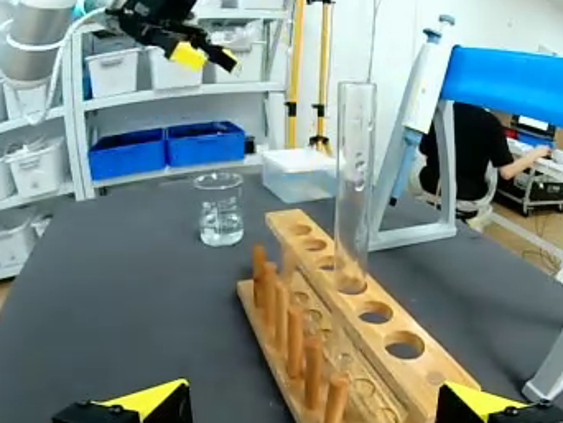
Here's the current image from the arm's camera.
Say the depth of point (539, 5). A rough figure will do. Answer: Depth: 110 inches.
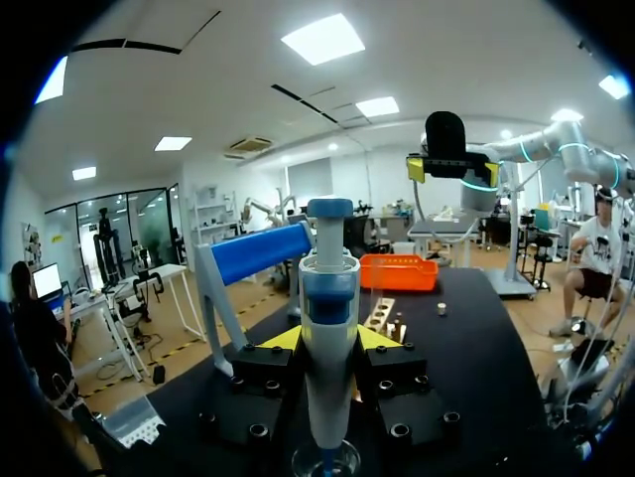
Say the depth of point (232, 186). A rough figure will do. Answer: Depth: 197 inches.
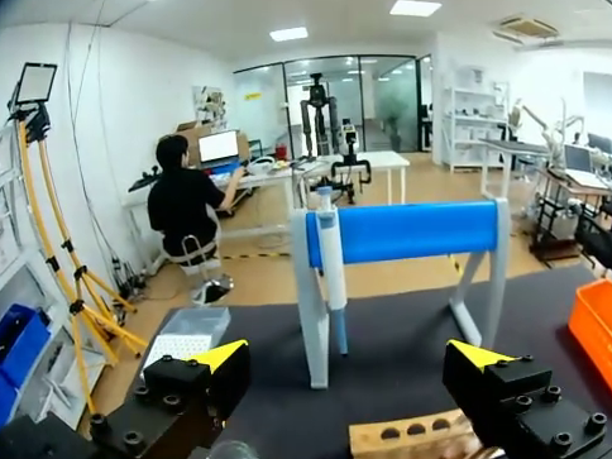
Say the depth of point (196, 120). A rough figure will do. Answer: Depth: 148 inches.
